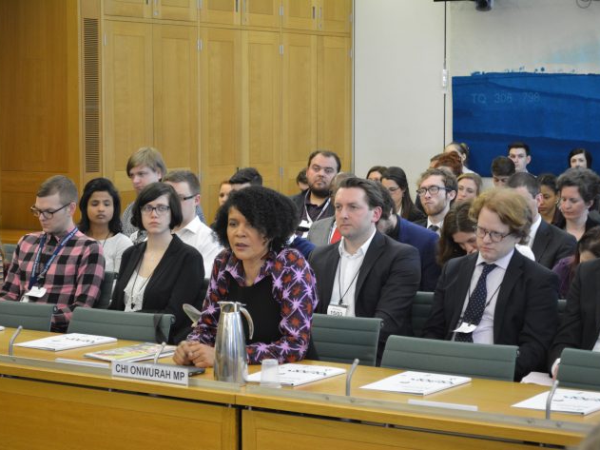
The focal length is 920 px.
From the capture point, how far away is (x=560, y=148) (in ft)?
36.3

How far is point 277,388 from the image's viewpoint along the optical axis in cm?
295

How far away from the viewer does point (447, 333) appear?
4.18 metres

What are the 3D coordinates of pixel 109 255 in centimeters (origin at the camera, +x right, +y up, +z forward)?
(-120, -19, 584)

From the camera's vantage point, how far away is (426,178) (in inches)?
253

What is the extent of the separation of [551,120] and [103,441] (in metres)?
8.94

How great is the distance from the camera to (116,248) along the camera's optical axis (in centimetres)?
586

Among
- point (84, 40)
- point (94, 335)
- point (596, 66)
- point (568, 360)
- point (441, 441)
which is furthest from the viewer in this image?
point (596, 66)

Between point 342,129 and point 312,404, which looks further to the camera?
point 342,129

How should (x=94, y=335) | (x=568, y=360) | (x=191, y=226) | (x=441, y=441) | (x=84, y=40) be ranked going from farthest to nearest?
(x=84, y=40), (x=191, y=226), (x=94, y=335), (x=568, y=360), (x=441, y=441)

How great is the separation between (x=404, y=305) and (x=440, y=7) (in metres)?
7.91

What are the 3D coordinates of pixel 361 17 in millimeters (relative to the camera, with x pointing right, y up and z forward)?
(798, 2676, 11912)

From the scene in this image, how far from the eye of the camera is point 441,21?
38.2ft

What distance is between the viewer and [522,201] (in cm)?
417

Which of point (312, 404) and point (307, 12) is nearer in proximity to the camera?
point (312, 404)

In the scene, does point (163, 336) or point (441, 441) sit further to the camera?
point (163, 336)

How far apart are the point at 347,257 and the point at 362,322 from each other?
817 millimetres

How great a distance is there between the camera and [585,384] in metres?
3.22

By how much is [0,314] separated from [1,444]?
4.18 ft

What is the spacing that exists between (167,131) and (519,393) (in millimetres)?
7531

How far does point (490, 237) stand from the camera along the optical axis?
4119mm

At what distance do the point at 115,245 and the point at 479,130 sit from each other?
262 inches

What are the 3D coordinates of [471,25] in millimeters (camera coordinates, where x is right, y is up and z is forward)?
(2125, 2479, 11468)
